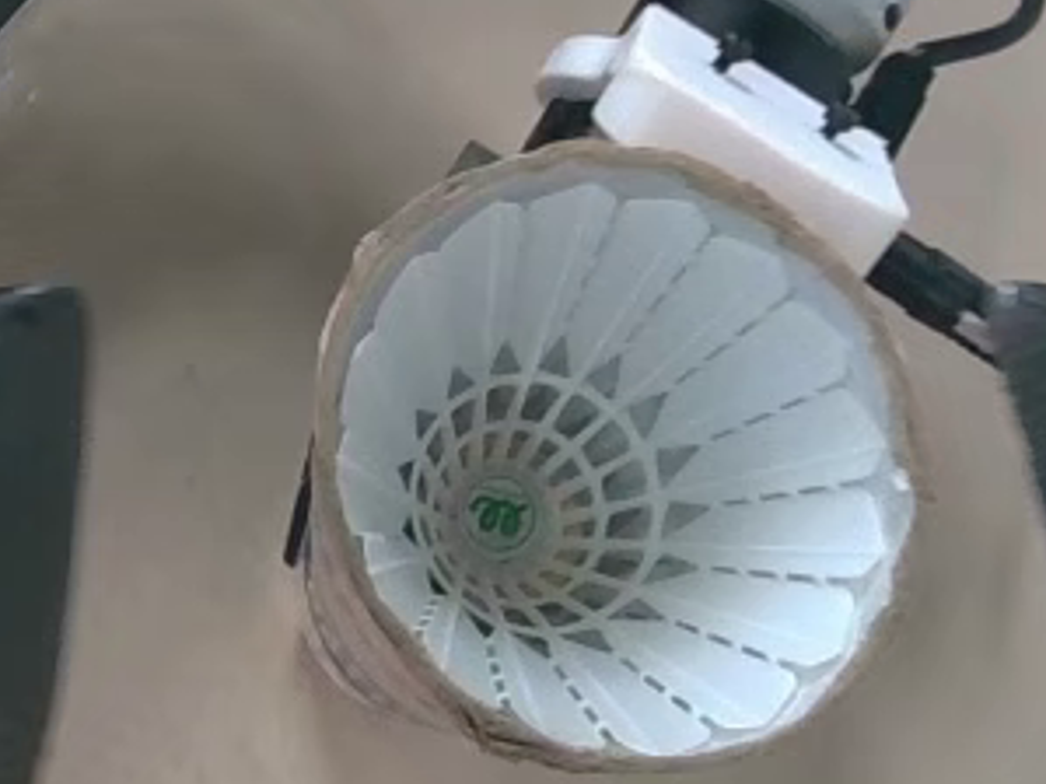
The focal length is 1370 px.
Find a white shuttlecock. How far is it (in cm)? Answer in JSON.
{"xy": [620, 439], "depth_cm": 21.7}
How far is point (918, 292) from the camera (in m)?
0.253
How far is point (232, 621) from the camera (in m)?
0.270
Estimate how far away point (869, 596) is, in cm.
18.4
